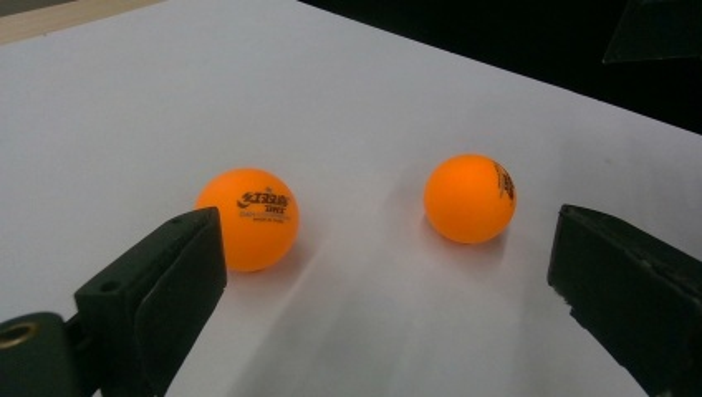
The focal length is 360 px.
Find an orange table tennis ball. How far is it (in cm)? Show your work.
Pixel: (252, 197)
Endpoints: (228, 171), (276, 261)
Span in pixels = √((276 - 228)² + (261 - 171)²) = 102 px
Actual span ≈ 3.8 cm
Depth = focal length × actual span / span in pixels = 360 × 3.8 / 102 = 13.4 cm
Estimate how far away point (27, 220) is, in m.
0.153
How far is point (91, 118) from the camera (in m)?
0.204
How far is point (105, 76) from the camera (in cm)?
23.3
